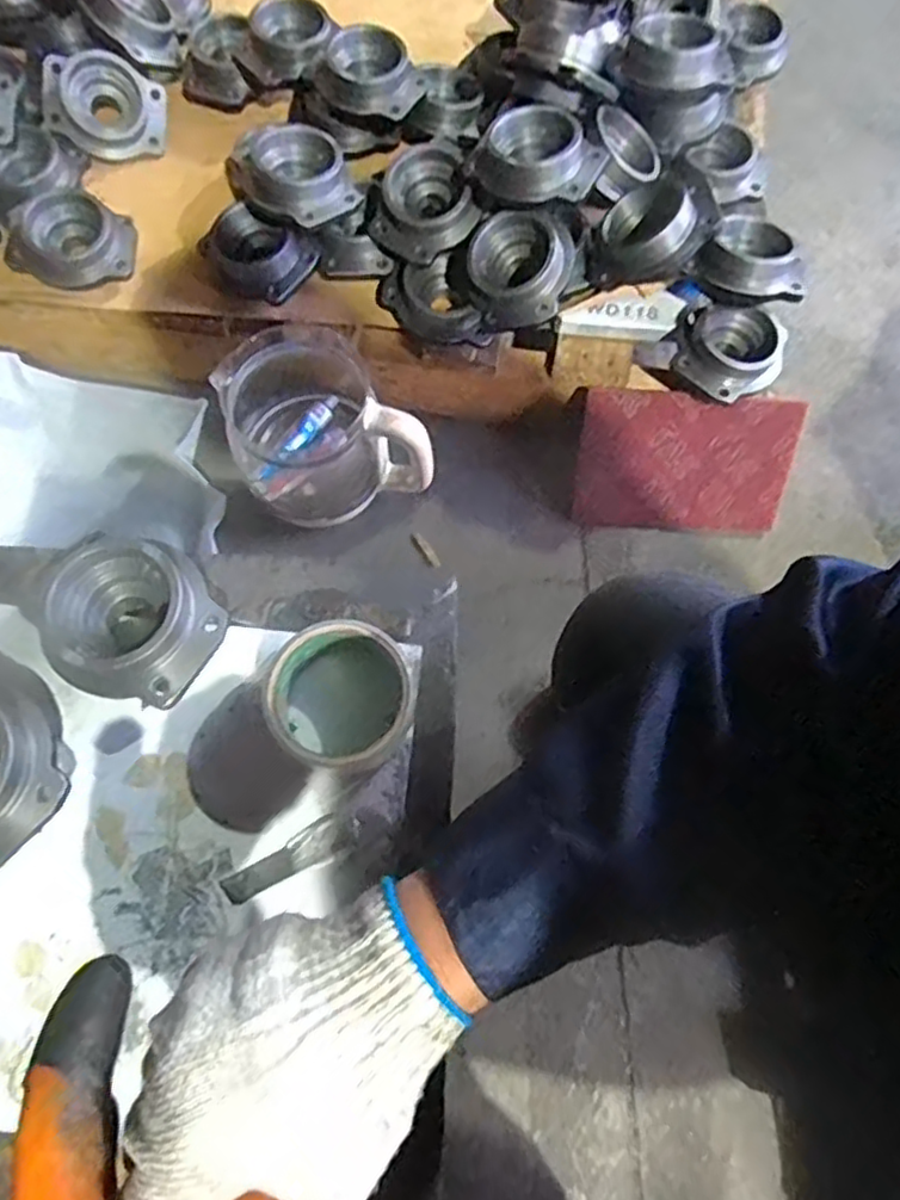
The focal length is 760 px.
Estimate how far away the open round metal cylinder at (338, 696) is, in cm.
47.8
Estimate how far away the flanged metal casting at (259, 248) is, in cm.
76.3
